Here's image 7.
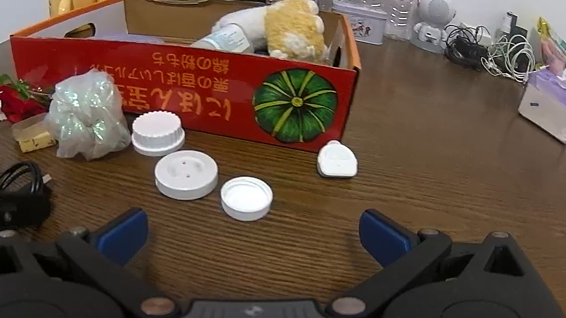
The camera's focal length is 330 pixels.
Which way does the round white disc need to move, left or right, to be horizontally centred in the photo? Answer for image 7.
right
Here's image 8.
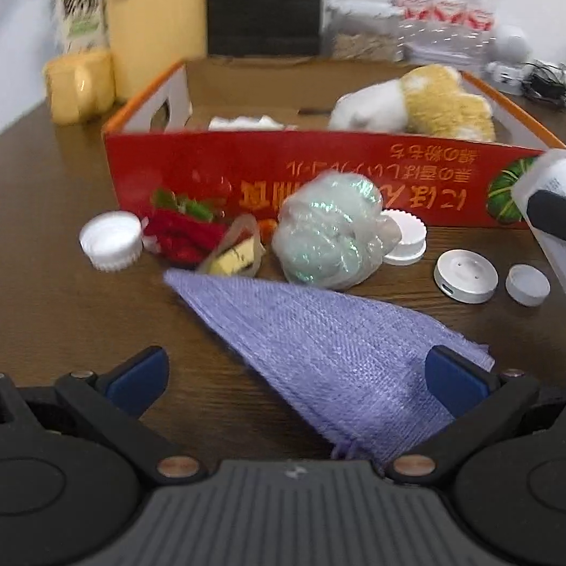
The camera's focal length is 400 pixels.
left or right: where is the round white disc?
right
